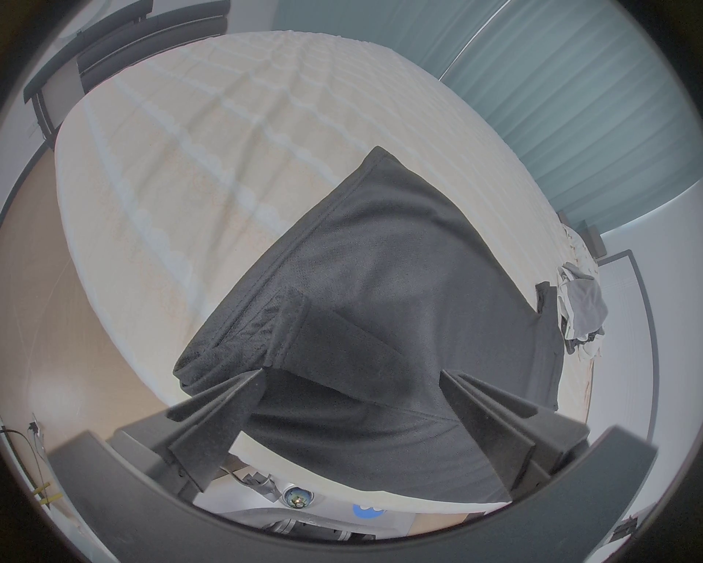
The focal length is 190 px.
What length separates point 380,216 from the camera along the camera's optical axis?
168mm

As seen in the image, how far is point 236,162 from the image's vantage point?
13.7 cm

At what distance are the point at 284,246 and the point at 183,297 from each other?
0.257 feet

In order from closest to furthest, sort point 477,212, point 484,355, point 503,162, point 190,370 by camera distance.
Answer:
point 190,370, point 484,355, point 477,212, point 503,162

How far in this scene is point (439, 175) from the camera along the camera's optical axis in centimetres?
24.6

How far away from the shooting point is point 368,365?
0.409 feet

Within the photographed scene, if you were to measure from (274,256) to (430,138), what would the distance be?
0.350 m

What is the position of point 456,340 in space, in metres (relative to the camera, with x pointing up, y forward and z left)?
(-0.056, 0.165, -0.102)

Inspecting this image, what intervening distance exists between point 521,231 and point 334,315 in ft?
1.530

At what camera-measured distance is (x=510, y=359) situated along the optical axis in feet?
0.642

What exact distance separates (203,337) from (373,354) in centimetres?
11.3

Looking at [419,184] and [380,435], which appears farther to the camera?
[419,184]

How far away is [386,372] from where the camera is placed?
12.9cm

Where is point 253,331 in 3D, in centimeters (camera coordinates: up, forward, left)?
(-3.1, 11.0, 6.0)

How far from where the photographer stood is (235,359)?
0.099 meters

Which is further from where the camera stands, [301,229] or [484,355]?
[484,355]

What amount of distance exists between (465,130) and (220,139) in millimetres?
624

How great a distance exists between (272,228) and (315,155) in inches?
3.83

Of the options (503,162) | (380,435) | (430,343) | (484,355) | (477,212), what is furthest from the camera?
(503,162)

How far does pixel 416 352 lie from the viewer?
0.144m

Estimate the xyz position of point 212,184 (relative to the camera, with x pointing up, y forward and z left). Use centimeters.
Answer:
(8.1, 12.6, 11.4)

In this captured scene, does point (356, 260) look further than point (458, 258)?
No

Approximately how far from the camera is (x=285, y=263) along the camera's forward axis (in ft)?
0.422
